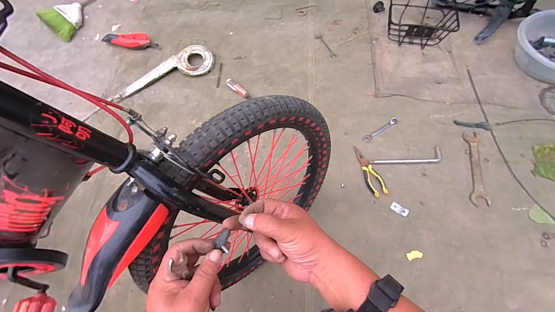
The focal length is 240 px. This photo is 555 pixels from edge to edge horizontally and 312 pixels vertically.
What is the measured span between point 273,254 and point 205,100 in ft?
2.750

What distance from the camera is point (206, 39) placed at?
1.148 meters

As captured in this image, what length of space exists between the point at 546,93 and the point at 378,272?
3.204ft

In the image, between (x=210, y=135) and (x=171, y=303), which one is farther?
(x=210, y=135)

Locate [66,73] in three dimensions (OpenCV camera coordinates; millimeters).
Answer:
(-921, -359, 1063)

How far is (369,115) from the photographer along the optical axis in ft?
3.067

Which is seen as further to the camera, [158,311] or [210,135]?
[210,135]

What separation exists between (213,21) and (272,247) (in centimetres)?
122.0

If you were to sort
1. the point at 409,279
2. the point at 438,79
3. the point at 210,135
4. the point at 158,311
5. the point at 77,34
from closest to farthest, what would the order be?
the point at 158,311 < the point at 210,135 < the point at 409,279 < the point at 438,79 < the point at 77,34

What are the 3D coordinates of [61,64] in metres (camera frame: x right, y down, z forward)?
(-0.974, -0.413, 1.099)

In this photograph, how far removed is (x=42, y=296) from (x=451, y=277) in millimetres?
1058

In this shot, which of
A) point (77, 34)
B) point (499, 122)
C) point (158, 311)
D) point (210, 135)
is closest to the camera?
point (158, 311)

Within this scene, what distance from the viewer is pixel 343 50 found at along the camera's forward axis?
1.094 metres

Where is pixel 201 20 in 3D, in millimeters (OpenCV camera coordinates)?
(-377, -669, 1206)

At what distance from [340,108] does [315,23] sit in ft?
1.605

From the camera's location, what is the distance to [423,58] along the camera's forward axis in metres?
1.044

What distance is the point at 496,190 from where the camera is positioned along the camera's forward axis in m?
0.786

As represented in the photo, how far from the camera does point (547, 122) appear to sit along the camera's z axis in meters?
0.886

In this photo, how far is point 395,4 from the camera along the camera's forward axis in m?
1.158

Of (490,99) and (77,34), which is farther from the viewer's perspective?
(77,34)

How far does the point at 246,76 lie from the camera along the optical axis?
104.1 cm

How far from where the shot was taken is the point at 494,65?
1.026 metres

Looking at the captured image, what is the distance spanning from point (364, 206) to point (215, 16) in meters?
1.125
